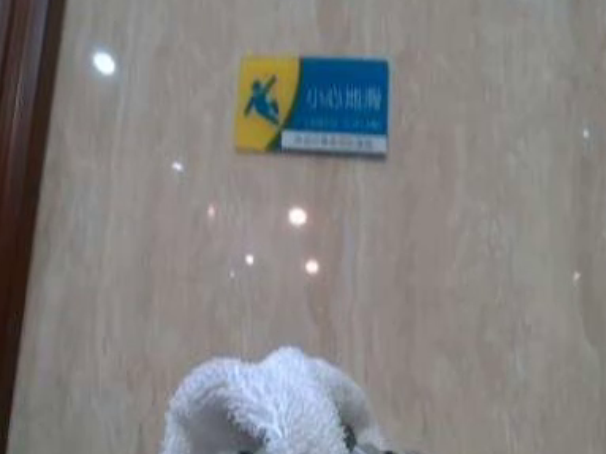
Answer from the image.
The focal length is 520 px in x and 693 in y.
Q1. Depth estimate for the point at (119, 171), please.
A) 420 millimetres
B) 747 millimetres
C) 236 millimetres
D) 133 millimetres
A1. A

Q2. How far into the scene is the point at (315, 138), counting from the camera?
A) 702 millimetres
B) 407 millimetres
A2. B

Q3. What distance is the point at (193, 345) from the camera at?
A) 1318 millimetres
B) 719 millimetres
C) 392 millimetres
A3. C

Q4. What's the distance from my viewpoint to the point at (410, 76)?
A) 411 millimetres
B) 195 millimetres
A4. A

